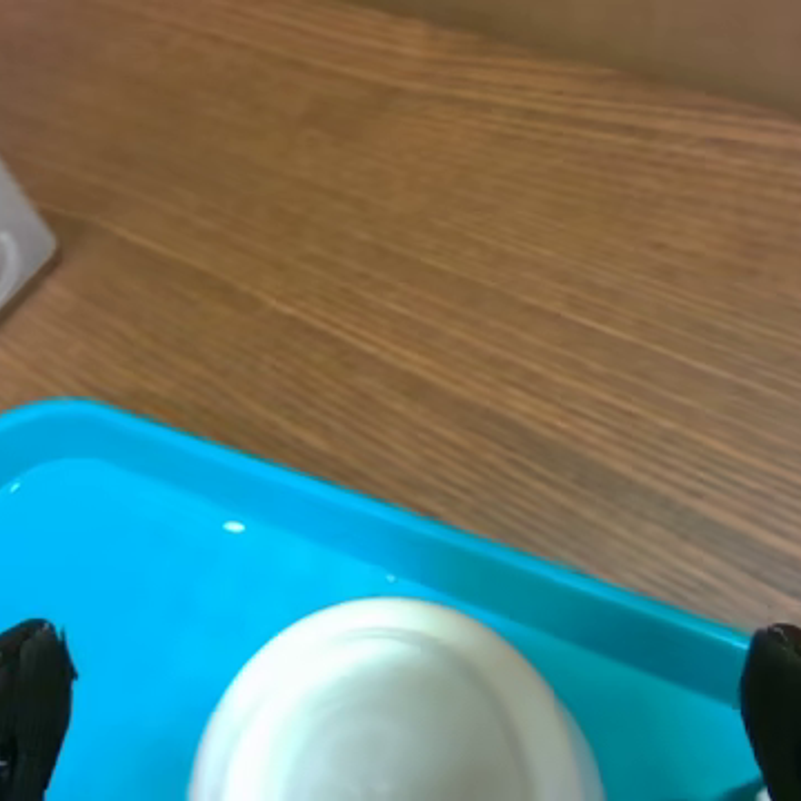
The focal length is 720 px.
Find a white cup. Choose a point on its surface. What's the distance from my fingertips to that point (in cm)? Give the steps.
Where the fingertips would meet: at (403, 661), depth ≈ 9.5 cm
White cup: at (377, 695), depth ≈ 10.3 cm
Ahead = object depth − fingertip depth = 10.3 − 9.5 = 0.8 cm
Right of the fingertips ≈ -0.4 cm
Down from the fingertips ≈ 0.8 cm
Distance = √(ahead² + right² + down²) = √(0.8² + (-0.4)² + 0.8²) = 1.2 cm
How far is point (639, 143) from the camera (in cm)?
27.1
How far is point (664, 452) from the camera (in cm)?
20.7
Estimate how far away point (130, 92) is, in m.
0.35
